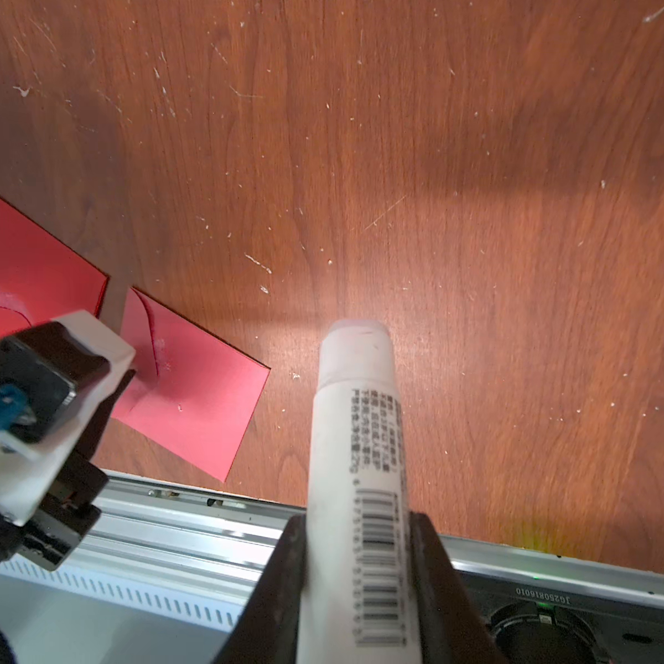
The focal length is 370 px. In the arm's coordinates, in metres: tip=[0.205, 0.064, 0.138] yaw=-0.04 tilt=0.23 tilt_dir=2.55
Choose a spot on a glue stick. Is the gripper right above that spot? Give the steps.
Glue stick: at (355, 437)
Going straight down, the gripper lands at: (409, 341)
Gap right in the image ~ -0.003 m
Gap up in the image ~ 0.028 m, ignoring height (the point only appears below the landing spot because of the viewpoint)
Image right, in the arm's axes = (cos(yaw), sin(yaw)) = (cos(-0.04), sin(-0.04)) = (0.999, -0.040)
Image up, in the arm's axes = (-sin(yaw), cos(yaw)) = (0.040, 0.999)
Move = gap right * image right + gap up * image up = -0.003 * (0.999, -0.040) + 0.028 * (0.040, 0.999) = (-0.002, 0.028) m
Goal = tip + move = (0.205, 0.064) + (-0.002, 0.028) = (0.203, 0.092) m
Distance to move = sqrt((-0.002)**2 + 0.028**2) = 0.028 m
Lined up (within 0.02 m)? 0.028 >= 0.02, so no
